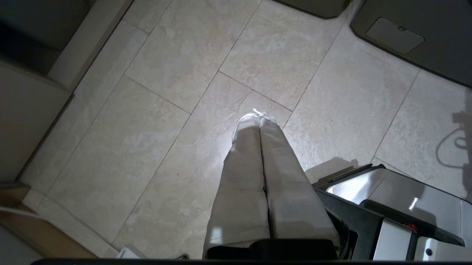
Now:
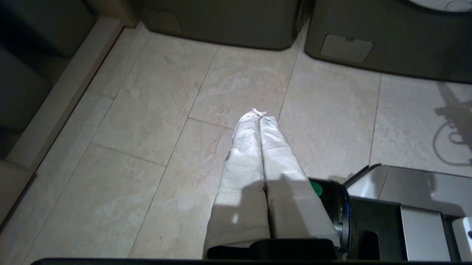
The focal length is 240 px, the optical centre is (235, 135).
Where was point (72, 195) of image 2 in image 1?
[105, 121]
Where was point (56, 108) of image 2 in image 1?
[93, 32]
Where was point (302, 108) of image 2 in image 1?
[329, 87]
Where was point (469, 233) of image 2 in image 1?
[427, 250]
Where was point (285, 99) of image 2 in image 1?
[316, 73]
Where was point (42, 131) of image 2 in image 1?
[80, 55]
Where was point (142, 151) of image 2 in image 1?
[171, 94]
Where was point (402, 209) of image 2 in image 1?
[384, 221]
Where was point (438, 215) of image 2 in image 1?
[409, 232]
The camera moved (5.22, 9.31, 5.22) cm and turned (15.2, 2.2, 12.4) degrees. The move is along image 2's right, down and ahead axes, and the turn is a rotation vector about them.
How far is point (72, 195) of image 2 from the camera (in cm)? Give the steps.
Match in image 1: (105, 121)
Lens distortion: small
Corrected for the turn = (105, 121) rotated by (-15.2, -2.2, -12.4) degrees = (95, 217)
Disparity in x = 95 − 72 = 23 px
Pixels from centre = 95 − 235 = -140 px
Depth = (focal length × move right − pixels from centre × move ahead) / disparity = (240 × 5.22 − (-140) × 5.22) / 23 = (1252.8 − (-730.8)) / 23 = 1983.6 / 23 = 86.2 cm
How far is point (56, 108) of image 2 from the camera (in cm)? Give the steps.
Match in image 1: (93, 32)
Lens distortion: small
Corrected for the turn = (93, 32) rotated by (-15.2, -2.2, -12.4) degrees = (77, 131)
Disparity in y = 131 − 108 = 23 px
Pixels from centre = 131 − 135 = -4 px
Depth = (focal length × move down − pixels from centre × move ahead) / disparity = (240 × 9.31 − (-4) × 5.22) / 23 = (2234.4 − (-20.88)) / 23 = 2255.28 / 23 = 98.1 cm
